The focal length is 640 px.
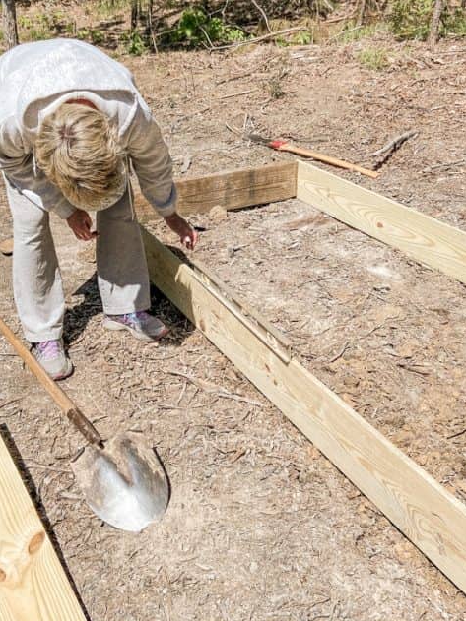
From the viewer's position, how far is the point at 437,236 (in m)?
3.67

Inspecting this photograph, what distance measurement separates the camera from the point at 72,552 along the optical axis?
2242 millimetres

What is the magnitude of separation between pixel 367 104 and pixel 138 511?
4.91 m

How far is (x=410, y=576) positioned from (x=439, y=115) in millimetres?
4625

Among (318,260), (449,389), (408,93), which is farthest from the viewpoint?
(408,93)

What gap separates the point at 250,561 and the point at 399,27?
26.3 feet

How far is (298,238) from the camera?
4167 mm

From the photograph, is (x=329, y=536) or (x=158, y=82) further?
(x=158, y=82)

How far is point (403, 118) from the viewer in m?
5.78

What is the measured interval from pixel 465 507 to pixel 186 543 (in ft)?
2.97

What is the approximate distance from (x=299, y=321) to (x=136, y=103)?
5.23 ft

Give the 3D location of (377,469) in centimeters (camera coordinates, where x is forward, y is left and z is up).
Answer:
(227, -48, -52)

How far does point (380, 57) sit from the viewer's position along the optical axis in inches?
277

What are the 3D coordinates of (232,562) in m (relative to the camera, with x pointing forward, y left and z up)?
(2.22, 0.01, -0.82)

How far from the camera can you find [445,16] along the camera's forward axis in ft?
29.2

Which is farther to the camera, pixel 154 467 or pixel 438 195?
pixel 438 195

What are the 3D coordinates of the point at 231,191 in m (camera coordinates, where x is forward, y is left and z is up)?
(4.37, 0.01, 0.82)

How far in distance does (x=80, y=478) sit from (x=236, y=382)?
839 millimetres

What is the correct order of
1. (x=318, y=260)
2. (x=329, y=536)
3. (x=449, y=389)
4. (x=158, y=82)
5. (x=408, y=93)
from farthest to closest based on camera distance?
(x=158, y=82), (x=408, y=93), (x=318, y=260), (x=449, y=389), (x=329, y=536)

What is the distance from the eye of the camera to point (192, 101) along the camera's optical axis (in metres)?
6.67

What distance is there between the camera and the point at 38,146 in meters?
1.97

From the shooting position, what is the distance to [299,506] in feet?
7.94

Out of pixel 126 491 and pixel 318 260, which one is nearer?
pixel 126 491
